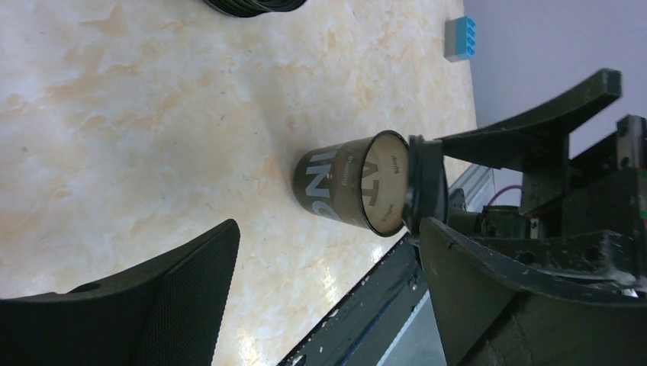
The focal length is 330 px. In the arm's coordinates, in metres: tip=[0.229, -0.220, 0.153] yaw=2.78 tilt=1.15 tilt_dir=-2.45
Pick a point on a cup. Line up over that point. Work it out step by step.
Cup: pixel (351, 174)
Spot straight below the gripper: (188, 214)
Gap right in the picture ≈ 0.087 m
Gap up in the picture ≈ 0.031 m
Picture right, in the arm's axes = (cos(yaw), sin(yaw)) = (cos(2.78), sin(2.78)) = (-0.935, 0.354)
Picture up, in the arm's axes = (-sin(yaw), cos(yaw)) = (-0.354, -0.935)
Move = gap right × picture right + gap up × picture up = 0.087 × (-0.935, 0.354) + 0.031 × (-0.354, -0.935) = (-0.092, 0.002) m
Target = tip + move = (0.229, -0.220) + (-0.092, 0.002) = (0.137, -0.218) m
Length of the move = √((-0.092)² + 0.002²) = 0.092 m
Lined up before the move (within 0.02 m)? 0.092 ≥ 0.02, so no
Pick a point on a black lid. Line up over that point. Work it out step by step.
Black lid: pixel (425, 205)
Spot straight below the gripper: (188, 214)
Gap right in the picture ≈ 0.095 m
Gap up in the picture ≈ 0.008 m
Picture right, in the arm's axes = (cos(yaw), sin(yaw)) = (cos(2.78), sin(2.78)) = (-0.935, 0.354)
Picture up, in the arm's axes = (-sin(yaw), cos(yaw)) = (-0.354, -0.935)
Move = gap right × picture right + gap up × picture up = 0.095 × (-0.935, 0.354) + 0.008 × (-0.354, -0.935) = (-0.092, 0.026) m
Target = tip + move = (0.229, -0.220) + (-0.092, 0.026) = (0.137, -0.194) m
Length of the move = √((-0.092)² + 0.026²) = 0.096 m
Lined up before the move (within 0.02 m)? 0.096 ≥ 0.02, so no
